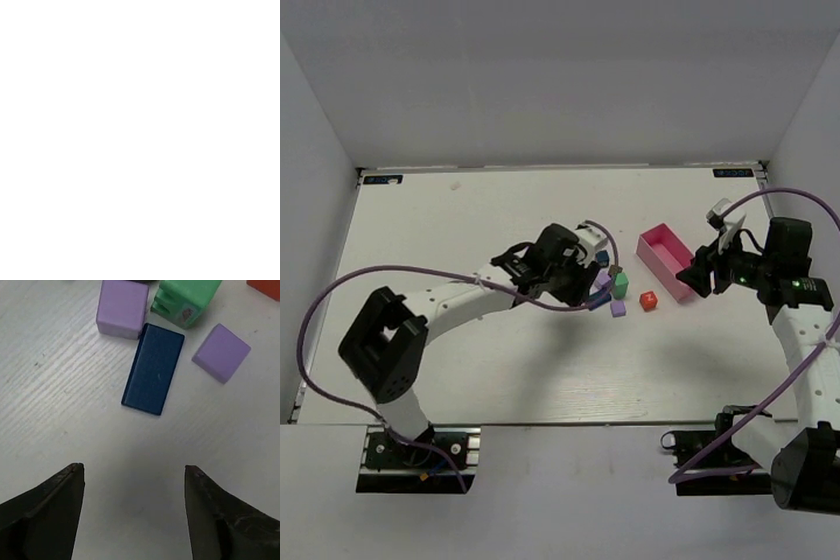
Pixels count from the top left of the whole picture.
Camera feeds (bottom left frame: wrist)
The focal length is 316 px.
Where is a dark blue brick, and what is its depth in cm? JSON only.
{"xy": [151, 379], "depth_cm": 22.1}
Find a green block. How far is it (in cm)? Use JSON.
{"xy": [192, 282], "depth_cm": 17.2}
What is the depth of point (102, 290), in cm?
19.8
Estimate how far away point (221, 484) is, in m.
0.248
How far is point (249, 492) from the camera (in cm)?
25.1
